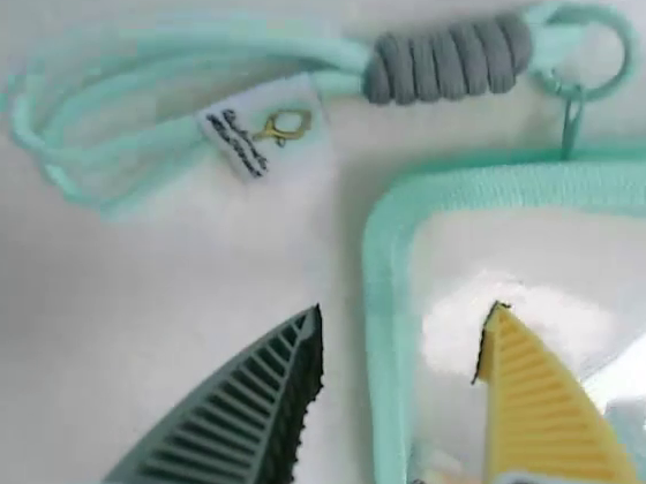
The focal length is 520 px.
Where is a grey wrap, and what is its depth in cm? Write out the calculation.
Location: (451, 59)
Edges: (365, 72), (531, 49)
Apparent size = sqrt((531 - 365)^2 + (72 - 49)^2) = 168 px
Physical size ≈ 4.3 cm
Distance from the camera = focal length * physical size / apparent size = 520 * 4.3 / 168 = 13.3 cm
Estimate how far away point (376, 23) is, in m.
0.13
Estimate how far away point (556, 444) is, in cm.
8.4
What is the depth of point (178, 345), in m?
0.17
